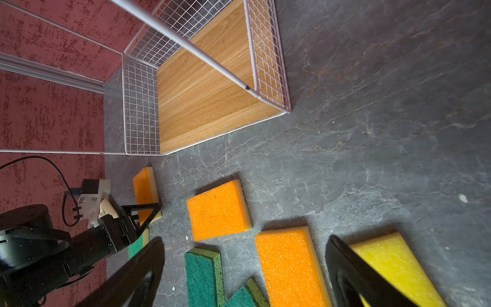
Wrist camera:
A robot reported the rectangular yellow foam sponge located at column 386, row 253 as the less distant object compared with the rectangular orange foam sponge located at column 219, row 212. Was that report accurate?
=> yes
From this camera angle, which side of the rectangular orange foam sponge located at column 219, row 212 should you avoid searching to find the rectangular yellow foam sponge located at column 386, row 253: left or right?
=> left
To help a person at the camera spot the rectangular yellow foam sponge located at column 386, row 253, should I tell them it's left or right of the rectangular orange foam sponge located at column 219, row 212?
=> right
